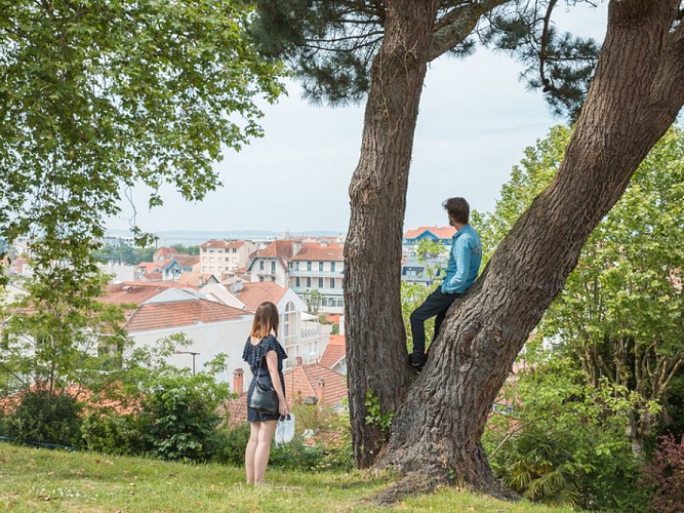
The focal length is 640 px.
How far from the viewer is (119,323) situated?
11125mm

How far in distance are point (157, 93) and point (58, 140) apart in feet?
4.32

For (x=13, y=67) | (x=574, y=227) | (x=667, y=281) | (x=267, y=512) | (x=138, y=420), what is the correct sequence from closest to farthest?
1. (x=267, y=512)
2. (x=574, y=227)
3. (x=13, y=67)
4. (x=138, y=420)
5. (x=667, y=281)

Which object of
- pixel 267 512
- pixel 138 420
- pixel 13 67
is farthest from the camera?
pixel 138 420

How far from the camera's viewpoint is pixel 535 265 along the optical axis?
479 centimetres

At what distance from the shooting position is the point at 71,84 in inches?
263

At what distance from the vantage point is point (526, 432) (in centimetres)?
966

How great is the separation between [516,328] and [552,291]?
0.39 m

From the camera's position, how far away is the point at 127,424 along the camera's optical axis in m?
8.66

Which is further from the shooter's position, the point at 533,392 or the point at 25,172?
the point at 533,392

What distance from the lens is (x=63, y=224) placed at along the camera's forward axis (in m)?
7.51

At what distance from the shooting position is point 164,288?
108ft

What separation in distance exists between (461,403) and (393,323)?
35.0 inches

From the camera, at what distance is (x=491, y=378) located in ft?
16.4

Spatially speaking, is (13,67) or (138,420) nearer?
(13,67)

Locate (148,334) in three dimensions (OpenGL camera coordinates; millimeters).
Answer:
(-8118, -3287, -26812)

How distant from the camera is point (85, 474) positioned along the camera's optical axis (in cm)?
646

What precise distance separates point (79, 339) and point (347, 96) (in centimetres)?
629

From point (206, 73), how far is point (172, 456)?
5259 millimetres

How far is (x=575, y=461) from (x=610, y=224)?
5395mm

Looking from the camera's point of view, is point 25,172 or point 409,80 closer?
point 409,80

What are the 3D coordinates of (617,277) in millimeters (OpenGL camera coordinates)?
(5582, -426, -12953)

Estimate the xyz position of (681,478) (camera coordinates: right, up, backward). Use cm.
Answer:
(544, -356, -1027)
